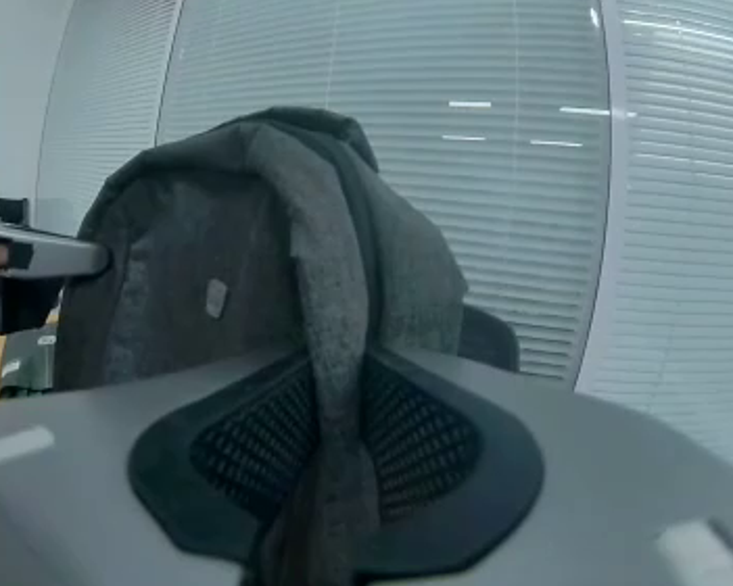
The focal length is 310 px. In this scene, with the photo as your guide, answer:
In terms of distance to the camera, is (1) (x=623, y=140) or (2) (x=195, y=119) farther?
(2) (x=195, y=119)

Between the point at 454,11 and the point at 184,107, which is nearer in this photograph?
the point at 454,11

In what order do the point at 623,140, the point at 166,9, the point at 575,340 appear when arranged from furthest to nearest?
the point at 166,9 → the point at 575,340 → the point at 623,140

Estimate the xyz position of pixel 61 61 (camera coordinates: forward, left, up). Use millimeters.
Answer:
(863, 1546, 1027)

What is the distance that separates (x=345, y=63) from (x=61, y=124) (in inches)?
55.87

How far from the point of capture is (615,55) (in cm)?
36.7

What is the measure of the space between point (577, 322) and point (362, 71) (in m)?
0.624

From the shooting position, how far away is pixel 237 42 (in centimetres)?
58.1

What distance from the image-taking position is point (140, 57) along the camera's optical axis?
68.2 cm

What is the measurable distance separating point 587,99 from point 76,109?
1.729 meters

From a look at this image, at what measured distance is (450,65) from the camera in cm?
47.1

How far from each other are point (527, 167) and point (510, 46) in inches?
9.03

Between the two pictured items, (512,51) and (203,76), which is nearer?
(512,51)

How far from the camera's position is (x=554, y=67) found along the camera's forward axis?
1.365 feet

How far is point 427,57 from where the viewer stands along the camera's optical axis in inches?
18.81

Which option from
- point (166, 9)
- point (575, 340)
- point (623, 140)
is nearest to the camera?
point (623, 140)

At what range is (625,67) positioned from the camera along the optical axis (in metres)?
0.368

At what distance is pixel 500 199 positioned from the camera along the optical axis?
1.682 feet

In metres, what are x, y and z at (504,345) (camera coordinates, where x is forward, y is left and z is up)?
(0.406, -0.176, -0.072)

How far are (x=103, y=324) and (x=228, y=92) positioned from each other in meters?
0.698

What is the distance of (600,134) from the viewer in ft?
1.397

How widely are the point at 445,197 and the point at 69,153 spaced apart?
1477 mm

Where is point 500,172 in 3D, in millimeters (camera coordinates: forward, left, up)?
(500, -238, 199)
